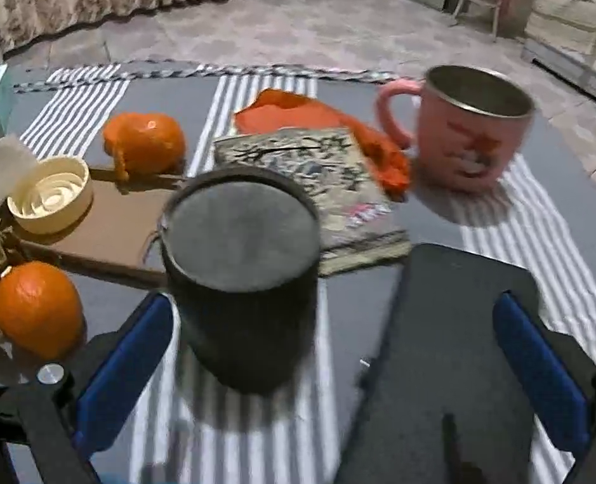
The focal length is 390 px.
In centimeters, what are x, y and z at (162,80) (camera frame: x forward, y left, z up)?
(33.4, 13.3, 14.9)

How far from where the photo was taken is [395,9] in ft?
6.94

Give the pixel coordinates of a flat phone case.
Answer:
(117, 228)

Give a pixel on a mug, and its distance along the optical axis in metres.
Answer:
(470, 129), 0.207 metres

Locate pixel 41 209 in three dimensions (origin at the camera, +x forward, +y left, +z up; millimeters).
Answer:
(214, 167, 14)

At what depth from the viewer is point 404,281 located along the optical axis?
0.625ft

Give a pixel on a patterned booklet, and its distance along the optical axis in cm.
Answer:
(317, 180), 24.1 cm

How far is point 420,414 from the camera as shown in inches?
5.70

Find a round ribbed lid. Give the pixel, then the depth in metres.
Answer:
[51, 195], 0.221 metres

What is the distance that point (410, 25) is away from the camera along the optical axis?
6.276 feet

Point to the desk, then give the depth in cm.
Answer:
(571,199), 25.5 cm

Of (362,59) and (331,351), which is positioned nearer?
(331,351)

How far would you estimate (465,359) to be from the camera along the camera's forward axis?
160 millimetres

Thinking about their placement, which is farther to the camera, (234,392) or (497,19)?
(497,19)

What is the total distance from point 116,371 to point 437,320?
0.466 ft

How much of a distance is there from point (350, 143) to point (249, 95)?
0.378ft

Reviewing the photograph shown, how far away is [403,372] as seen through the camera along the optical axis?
0.518 feet

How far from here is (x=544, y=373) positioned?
75 mm

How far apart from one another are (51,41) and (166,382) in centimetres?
226.2

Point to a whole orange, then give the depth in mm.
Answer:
(38, 309), 144 mm

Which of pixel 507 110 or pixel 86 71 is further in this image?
pixel 86 71

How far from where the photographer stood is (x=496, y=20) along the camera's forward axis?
6.090 ft

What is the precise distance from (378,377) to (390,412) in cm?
1.7
